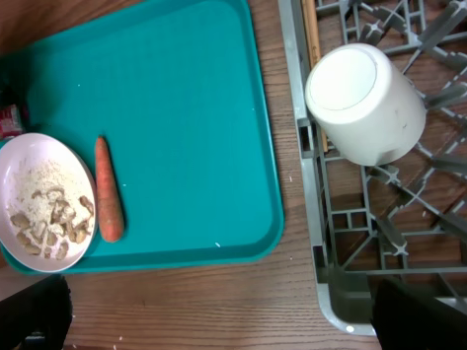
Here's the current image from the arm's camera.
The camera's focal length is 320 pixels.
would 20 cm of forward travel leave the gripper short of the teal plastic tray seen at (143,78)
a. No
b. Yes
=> b. Yes
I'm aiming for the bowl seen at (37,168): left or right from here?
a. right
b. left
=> b. left
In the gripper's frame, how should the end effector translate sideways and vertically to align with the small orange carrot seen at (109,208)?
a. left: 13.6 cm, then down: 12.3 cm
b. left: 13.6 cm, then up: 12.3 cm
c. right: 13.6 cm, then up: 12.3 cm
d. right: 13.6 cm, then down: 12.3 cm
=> a. left: 13.6 cm, then down: 12.3 cm
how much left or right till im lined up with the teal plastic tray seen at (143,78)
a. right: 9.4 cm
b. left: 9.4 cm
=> b. left: 9.4 cm
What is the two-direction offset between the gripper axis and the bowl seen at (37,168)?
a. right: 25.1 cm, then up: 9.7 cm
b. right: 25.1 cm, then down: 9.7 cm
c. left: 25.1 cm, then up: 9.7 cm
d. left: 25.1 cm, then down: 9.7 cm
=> d. left: 25.1 cm, then down: 9.7 cm
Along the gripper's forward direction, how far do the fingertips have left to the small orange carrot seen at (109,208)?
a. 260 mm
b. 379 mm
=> a. 260 mm
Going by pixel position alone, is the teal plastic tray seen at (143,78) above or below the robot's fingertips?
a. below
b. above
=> b. above
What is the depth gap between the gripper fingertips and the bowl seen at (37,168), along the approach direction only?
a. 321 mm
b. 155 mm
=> a. 321 mm
